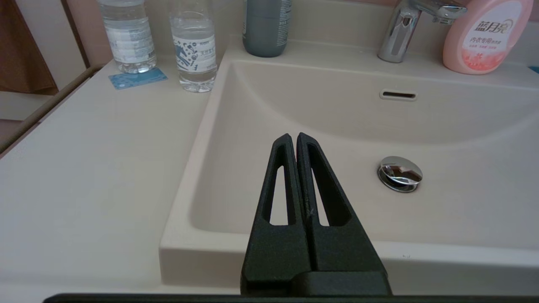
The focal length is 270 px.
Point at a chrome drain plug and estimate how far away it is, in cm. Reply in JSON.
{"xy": [399, 171], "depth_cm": 42.4}
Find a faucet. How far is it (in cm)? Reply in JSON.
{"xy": [399, 34], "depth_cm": 45.1}
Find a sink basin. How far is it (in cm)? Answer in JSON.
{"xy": [452, 232], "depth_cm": 35.7}
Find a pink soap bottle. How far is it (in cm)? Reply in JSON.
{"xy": [485, 32], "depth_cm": 42.7}
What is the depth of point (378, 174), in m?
0.433
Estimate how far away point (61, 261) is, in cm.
22.9
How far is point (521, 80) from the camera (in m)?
0.473
